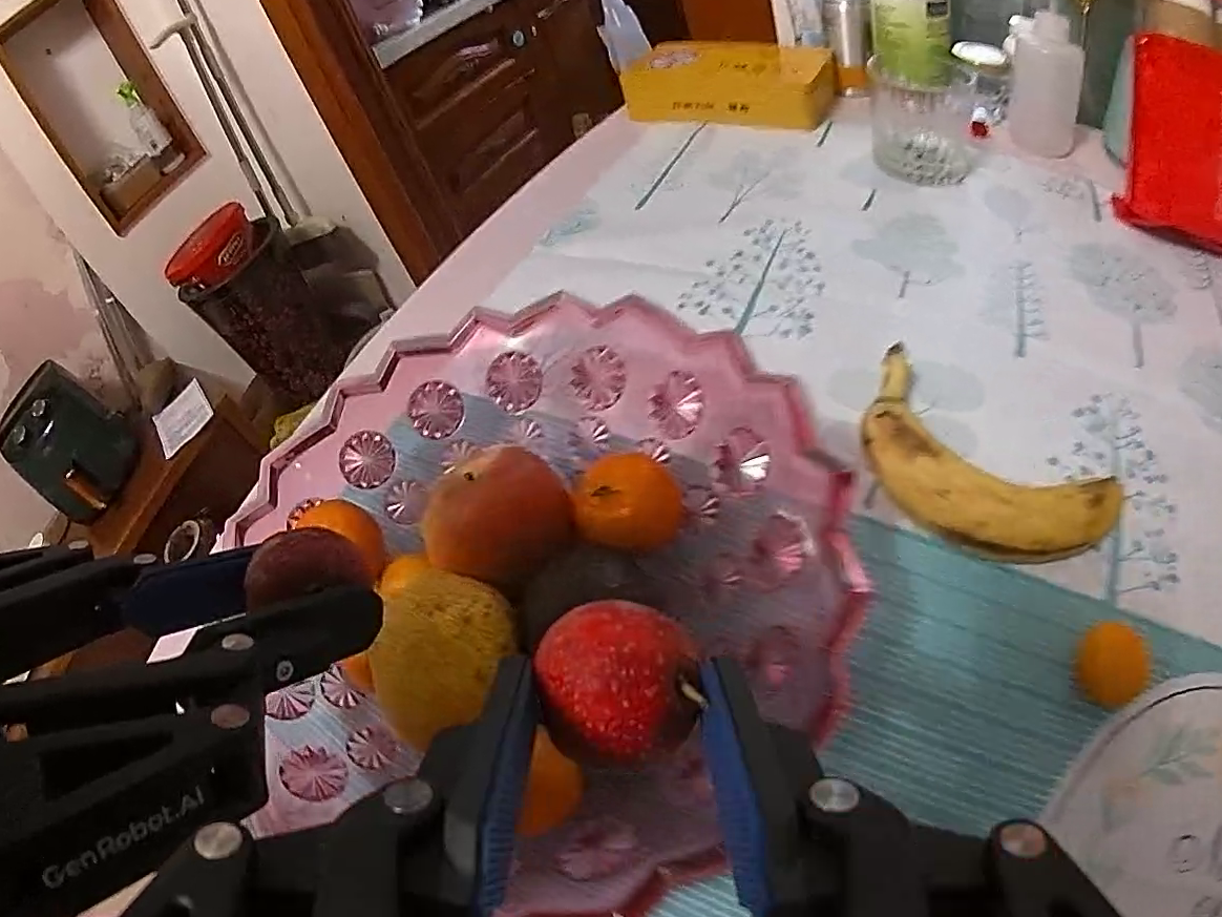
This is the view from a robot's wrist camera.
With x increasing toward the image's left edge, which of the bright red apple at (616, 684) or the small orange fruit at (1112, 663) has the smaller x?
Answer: the small orange fruit
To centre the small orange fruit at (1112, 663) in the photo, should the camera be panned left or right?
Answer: right
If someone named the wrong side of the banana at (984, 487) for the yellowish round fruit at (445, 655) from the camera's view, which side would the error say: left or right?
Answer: right
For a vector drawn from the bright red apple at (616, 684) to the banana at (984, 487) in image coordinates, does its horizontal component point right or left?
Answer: right
